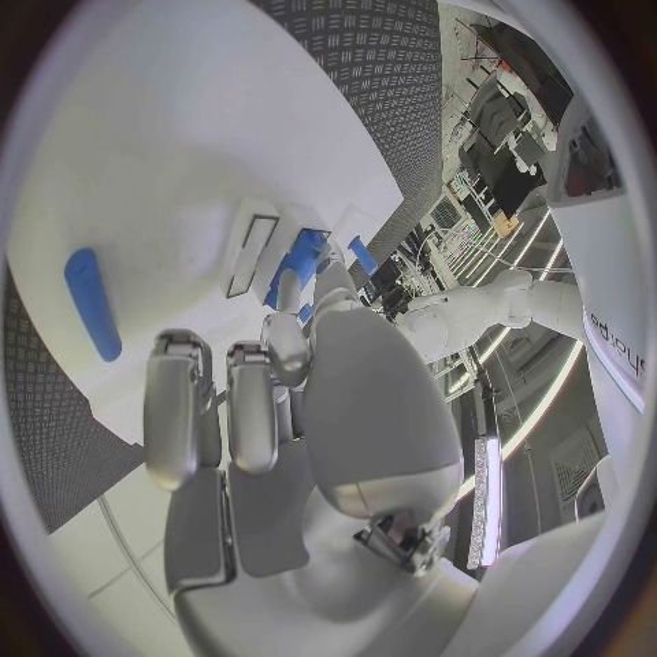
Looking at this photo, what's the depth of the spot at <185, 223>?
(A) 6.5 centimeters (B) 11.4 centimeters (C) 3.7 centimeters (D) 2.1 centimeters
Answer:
(A) 6.5 centimeters
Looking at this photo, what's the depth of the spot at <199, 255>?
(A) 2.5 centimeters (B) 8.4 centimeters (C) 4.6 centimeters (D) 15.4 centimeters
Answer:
(B) 8.4 centimeters
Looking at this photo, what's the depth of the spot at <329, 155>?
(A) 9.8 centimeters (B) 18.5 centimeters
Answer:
(A) 9.8 centimeters
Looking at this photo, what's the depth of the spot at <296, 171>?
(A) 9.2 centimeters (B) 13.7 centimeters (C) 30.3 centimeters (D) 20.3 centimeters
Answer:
(A) 9.2 centimeters
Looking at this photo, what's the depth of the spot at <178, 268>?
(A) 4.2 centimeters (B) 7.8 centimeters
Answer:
(B) 7.8 centimeters
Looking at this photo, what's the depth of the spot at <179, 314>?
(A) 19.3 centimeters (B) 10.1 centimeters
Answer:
(B) 10.1 centimeters
